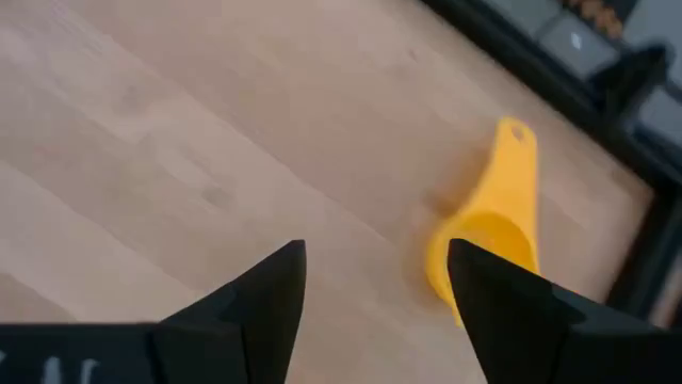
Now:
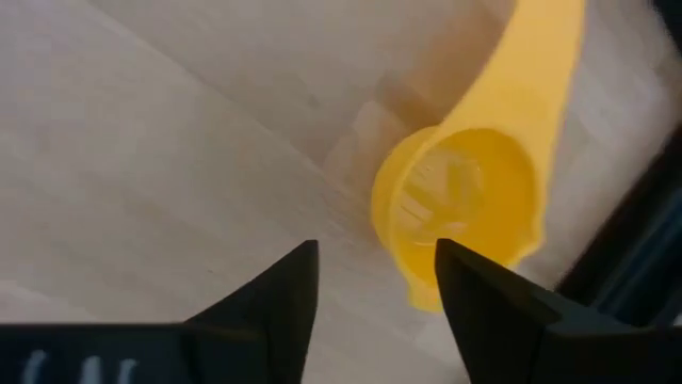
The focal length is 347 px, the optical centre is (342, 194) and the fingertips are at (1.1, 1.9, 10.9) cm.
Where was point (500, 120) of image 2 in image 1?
[496, 207]
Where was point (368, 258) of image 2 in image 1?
[429, 307]
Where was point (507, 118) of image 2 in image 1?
[498, 204]
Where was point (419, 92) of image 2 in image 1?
[446, 197]
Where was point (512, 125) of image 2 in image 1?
[504, 210]
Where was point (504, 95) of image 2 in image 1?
[493, 192]
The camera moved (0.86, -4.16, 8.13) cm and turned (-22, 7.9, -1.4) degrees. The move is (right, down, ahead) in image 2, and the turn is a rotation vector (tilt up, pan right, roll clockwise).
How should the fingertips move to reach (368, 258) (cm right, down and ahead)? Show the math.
Same point in image 1: (429, 307)
Lens distortion: small
With the camera's turn undone = (429, 307) rotated by (22, -7.9, 1.4) degrees = (375, 170)
Parallax in y = 170 - 258 = -88 px
Pixels from centre = 170 - 194 = -24 px
Depth = (focal length * move down - pixels from centre * move ahead) / parallax = (347 * (-4.16) - (-24) * 8.13) / (-88) = (-1443.52 - (-195.12)) / (-88) = -1248.4 / (-88) = 14.2 cm
Right of the camera = (x - centre x) * depth / focal length = (368 - 342) * 14.2 / 347 = 1.1 cm
Down from the camera = (y - centre y) * depth / focal length = (258 - 194) * 14.2 / 347 = 2.6 cm
From the fingertips = (right, down, depth) - fingertips = (1.1, 2.6, 14.2) - (1.1, 1.9, 10.9) = (0.0, 0.7, 3.3) cm
Between the fingers? no
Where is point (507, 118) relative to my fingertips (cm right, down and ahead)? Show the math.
Same point in image 1: (498, 204)
Lens distortion: small
With the camera's turn undone = (498, 204) rotated by (22, -7.9, 1.4) degrees = (452, 72)
Parallax in x = 452 - 507 = -55 px
Pixels from centre = 452 - 342 = 110 px
Depth = (focal length * move right - pixels from centre * move ahead) / parallax = (347 * 0.86 - 110 * 8.13) / (-55) = (298.42 - 894.3) / (-55) = -595.88 / (-55) = 10.8 cm
Right of the camera = (x - centre x) * depth / focal length = (507 - 342) * 10.8 / 347 = 5.1 cm
Down from the camera = (y - centre y) * depth / focal length = (118 - 194) * 10.8 / 347 = -2.4 cm
From the fingertips = (right, down, depth) - fingertips = (5.1, -2.4, 10.8) - (1.1, 1.9, 10.9) = (4.0, -4.3, -0.1) cm
Between the fingers? no
